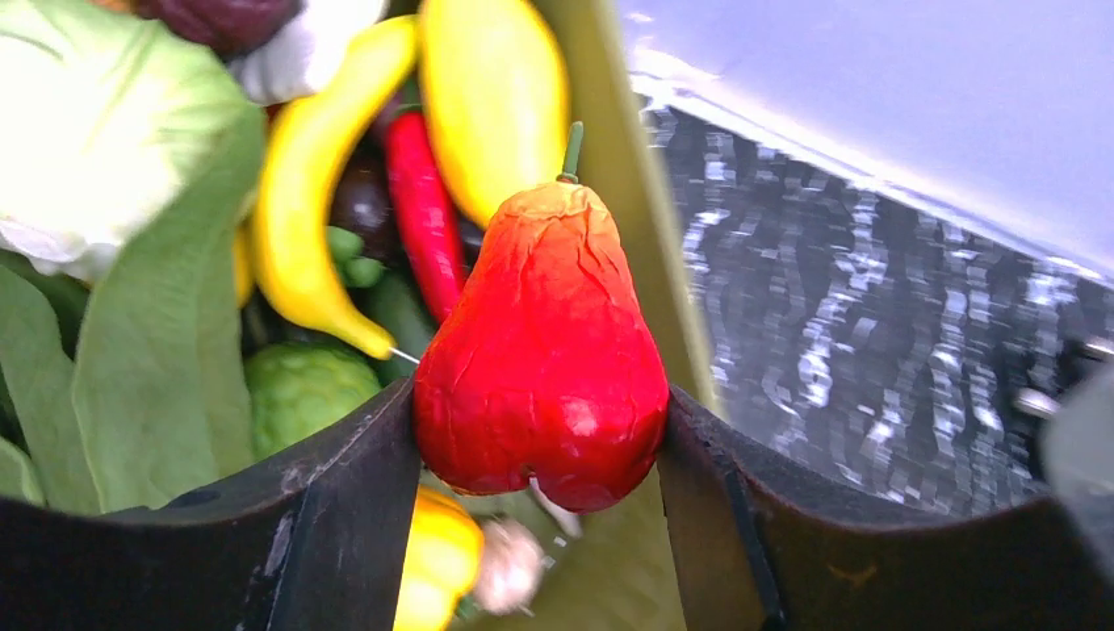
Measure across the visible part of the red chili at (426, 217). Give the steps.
True span: about 2.7 cm
Endpoints: (398, 225), (454, 210)
Span in the image = sqrt((454 - 398)^2 + (225 - 210)^2) = 58 px
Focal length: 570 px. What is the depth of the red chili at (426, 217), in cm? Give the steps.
Distance = focal length * true span / span in the image = 570 * 2.7 / 58 = 26.5 cm
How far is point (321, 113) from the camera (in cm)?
23.9
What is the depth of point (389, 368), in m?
0.276
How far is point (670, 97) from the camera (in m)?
0.437
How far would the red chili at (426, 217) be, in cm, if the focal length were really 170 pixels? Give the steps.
Distance = focal length * true span / span in the image = 170 * 2.7 / 58 = 7.9 cm
